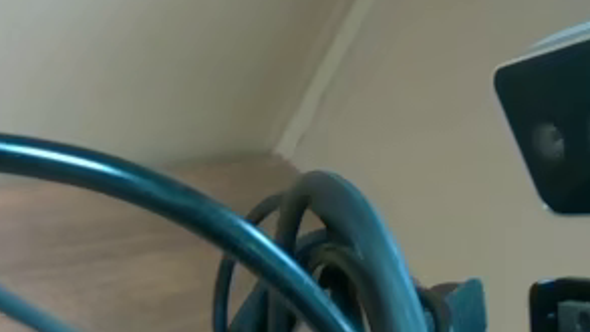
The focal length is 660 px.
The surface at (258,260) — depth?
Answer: 0.090 m
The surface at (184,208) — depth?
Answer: 0.090 m
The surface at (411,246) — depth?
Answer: 0.924 m
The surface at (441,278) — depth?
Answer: 0.897 m
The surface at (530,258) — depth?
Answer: 0.810 m
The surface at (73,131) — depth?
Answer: 0.770 m
